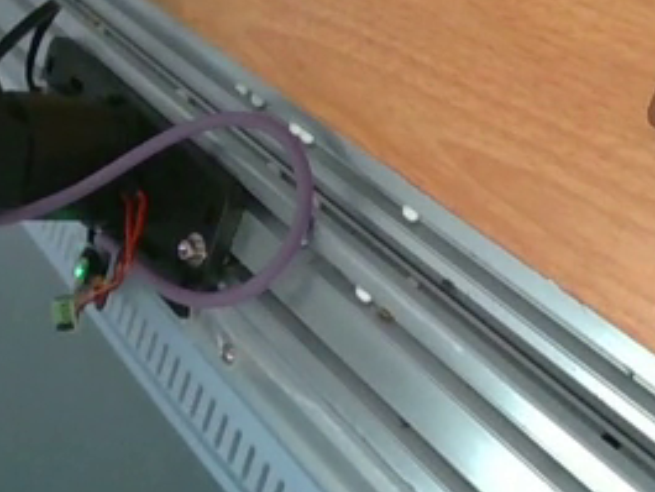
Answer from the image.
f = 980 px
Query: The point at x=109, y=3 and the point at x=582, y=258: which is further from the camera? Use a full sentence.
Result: Comparing the point at x=582, y=258 and the point at x=109, y=3, the more distant object is the point at x=109, y=3.
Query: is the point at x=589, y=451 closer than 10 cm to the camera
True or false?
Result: False.
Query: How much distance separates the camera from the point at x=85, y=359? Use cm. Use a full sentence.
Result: The point at x=85, y=359 lies at roughly 53.3 cm from the camera.
